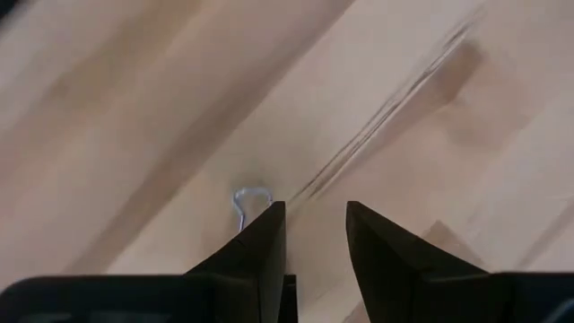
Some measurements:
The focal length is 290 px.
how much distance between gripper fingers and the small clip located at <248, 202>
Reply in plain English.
The small clip located at <248, 202> is located 1.1 in from the end effector's fingertips.
